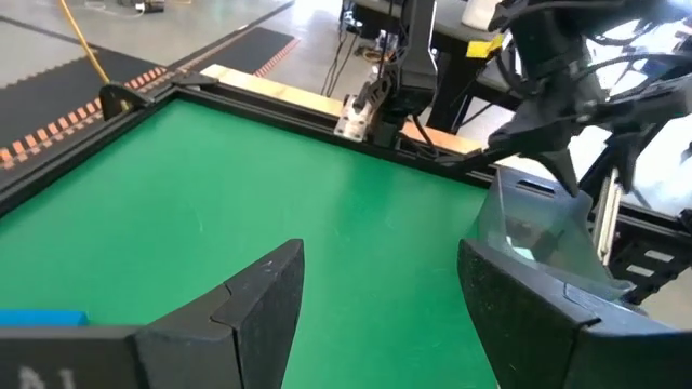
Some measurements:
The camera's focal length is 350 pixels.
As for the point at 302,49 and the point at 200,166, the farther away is the point at 302,49.
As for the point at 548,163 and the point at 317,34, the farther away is the point at 317,34.
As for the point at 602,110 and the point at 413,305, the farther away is the point at 413,305.
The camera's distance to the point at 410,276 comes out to 0.42 m.
